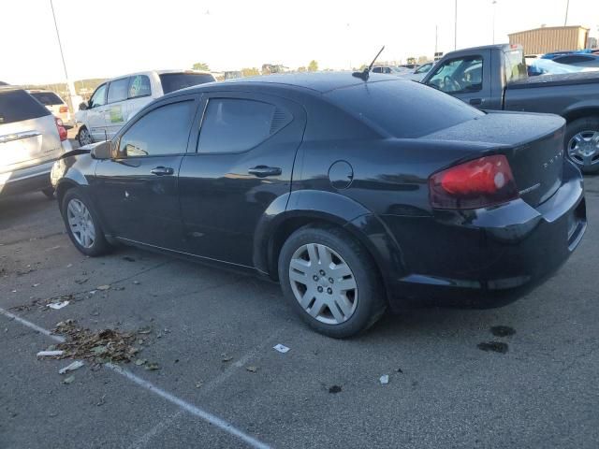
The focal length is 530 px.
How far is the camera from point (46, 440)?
8.89 ft

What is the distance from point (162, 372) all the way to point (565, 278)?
301 centimetres

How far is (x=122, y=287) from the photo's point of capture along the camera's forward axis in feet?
15.3

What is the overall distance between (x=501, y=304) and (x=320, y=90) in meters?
1.79

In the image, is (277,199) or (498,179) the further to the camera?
(277,199)

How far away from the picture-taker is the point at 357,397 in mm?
2836

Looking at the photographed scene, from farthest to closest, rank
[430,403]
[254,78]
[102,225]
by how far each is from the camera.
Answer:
[102,225] > [254,78] > [430,403]

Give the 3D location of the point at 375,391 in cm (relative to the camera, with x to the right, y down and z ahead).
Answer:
(41, 90, 287)

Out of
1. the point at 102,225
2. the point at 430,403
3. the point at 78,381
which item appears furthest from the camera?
the point at 102,225

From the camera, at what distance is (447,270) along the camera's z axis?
292cm

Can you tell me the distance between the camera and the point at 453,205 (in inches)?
110

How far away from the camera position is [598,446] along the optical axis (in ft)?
7.57

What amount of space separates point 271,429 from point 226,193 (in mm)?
1757

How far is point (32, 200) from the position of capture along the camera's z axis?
8969 mm

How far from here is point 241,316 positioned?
391 centimetres

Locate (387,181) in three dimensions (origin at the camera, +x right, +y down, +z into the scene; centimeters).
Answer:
(50, -24, 299)

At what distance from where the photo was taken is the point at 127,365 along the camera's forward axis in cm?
336

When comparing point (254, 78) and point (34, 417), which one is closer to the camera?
point (34, 417)

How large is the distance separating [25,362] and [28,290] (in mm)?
1498

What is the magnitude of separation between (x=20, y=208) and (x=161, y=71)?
14.7 feet

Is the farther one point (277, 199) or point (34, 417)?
point (277, 199)

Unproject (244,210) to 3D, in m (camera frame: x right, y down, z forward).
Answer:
(-0.39, -0.10, 3.74)

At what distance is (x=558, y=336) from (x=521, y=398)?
0.74m
